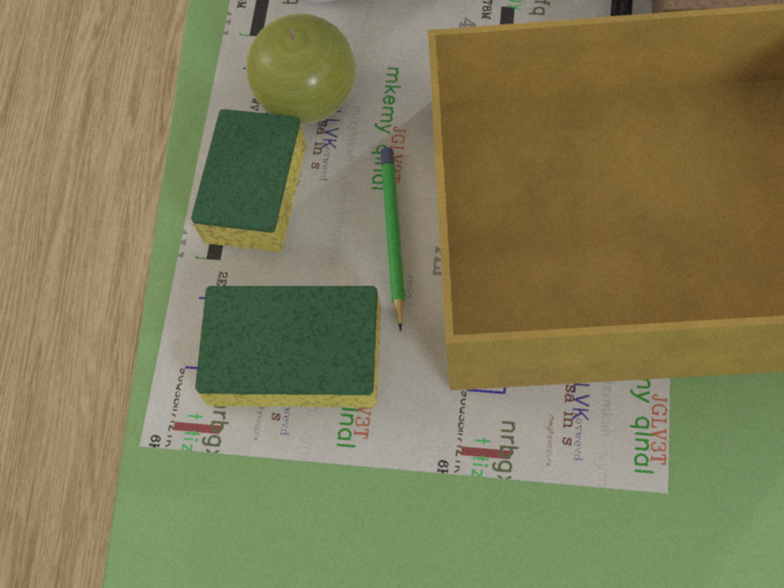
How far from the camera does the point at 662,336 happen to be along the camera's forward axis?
69.0cm

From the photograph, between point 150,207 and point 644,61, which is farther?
point 150,207

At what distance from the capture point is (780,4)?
76.7cm

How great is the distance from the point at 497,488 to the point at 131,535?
236mm

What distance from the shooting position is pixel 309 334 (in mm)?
755

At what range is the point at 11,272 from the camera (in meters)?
1.685

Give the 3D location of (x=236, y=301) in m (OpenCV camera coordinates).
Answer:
(-0.103, 0.005, 0.768)

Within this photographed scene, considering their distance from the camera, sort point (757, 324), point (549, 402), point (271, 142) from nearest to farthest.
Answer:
point (757, 324) < point (549, 402) < point (271, 142)

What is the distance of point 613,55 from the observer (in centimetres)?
80.5

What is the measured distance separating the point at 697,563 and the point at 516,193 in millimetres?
277

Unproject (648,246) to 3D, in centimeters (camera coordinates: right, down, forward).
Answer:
(17.5, -3.3, 79.4)

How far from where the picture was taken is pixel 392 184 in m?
0.821

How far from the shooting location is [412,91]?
0.862 meters

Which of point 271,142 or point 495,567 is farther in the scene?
point 271,142

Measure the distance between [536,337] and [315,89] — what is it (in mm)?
247

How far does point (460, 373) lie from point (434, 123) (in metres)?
0.162

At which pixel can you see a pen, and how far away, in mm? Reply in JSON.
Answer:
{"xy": [393, 233], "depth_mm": 805}

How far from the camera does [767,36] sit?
79.1cm
